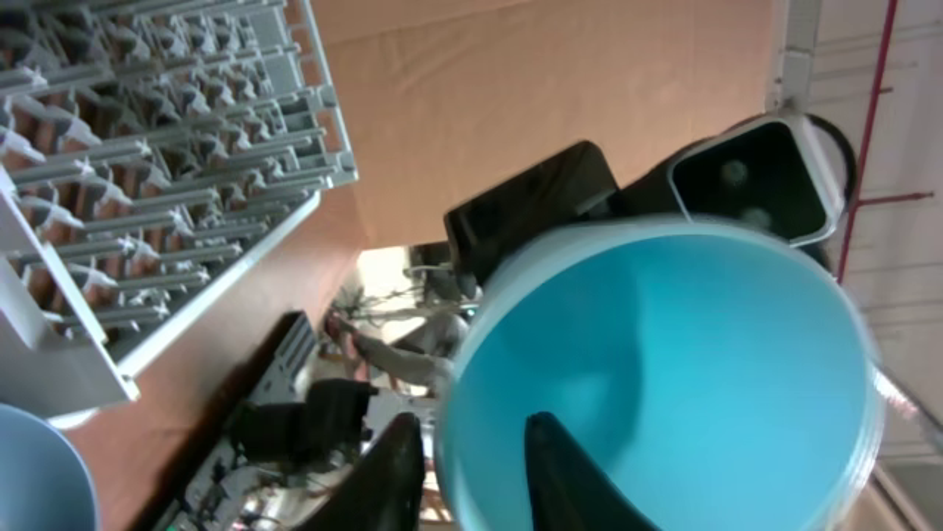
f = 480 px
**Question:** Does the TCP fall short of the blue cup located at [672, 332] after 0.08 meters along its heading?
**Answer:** No.

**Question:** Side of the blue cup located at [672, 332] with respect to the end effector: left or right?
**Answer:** Right.

